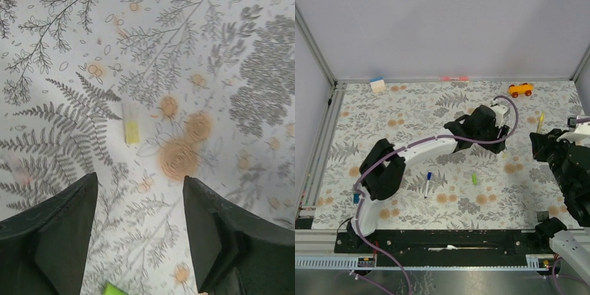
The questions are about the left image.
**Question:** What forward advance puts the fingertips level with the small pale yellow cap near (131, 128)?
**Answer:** The forward distance from the fingertips along the gripper's pointing direction to the small pale yellow cap near (131, 128) is 103 millimetres.

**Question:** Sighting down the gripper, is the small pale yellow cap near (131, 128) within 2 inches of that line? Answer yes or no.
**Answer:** No.

